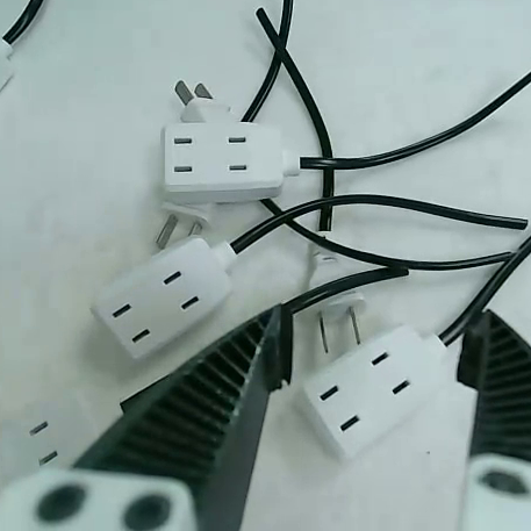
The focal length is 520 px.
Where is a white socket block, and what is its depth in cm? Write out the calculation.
Pixel: (366, 386)
Opposite edges: (316, 429), (438, 339)
Size in the image = √((438 - 316)² + (429 - 339)²) = 152 px
Physical size ≈ 5.7 cm
Depth = focal length × physical size / size in the image = 520 × 5.7 / 152 = 19.5 cm
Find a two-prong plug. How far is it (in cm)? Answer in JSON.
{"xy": [344, 301], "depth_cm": 20.5}
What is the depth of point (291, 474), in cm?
19.4
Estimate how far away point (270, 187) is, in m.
0.215
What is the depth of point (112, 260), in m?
0.234
